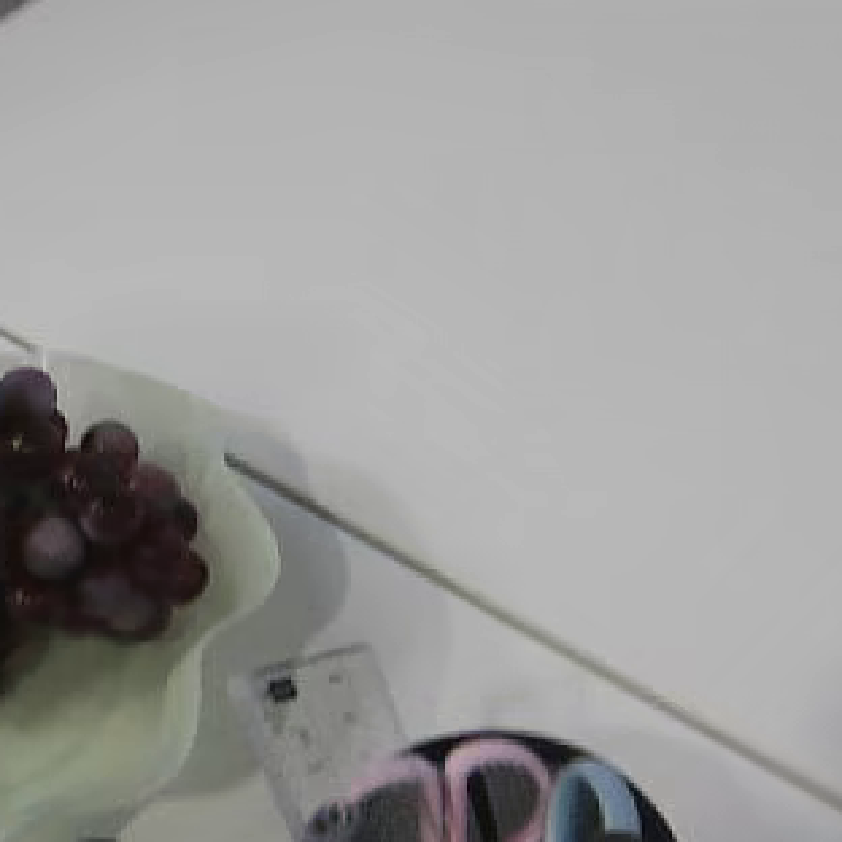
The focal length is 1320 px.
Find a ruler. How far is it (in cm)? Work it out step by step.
Pixel: (317, 716)
Endpoints: (259, 762), (392, 709)
Apparent size = √((392 − 259)² + (762 − 709)²) = 143 px
Real size ≈ 2.9 cm
Depth = focal length × real size ÷ apparent size = 1320 × 2.9 ÷ 143 = 26.8 cm
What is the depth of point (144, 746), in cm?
42.7
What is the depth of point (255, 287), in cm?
56.4
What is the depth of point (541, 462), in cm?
47.0
